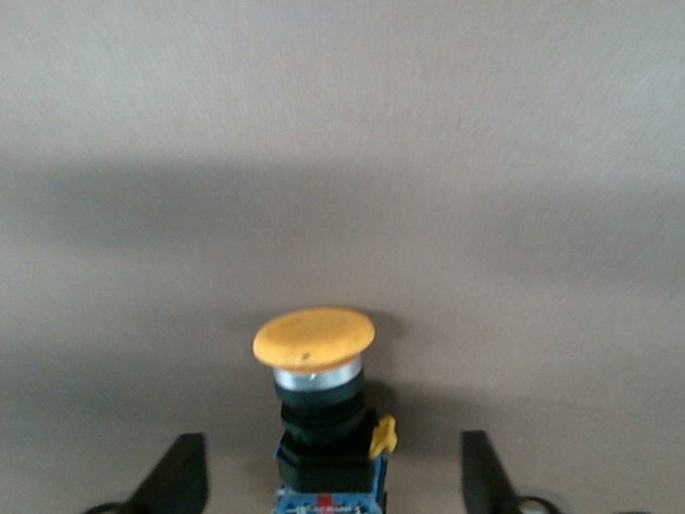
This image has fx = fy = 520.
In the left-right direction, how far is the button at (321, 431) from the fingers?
0.4 centimetres left

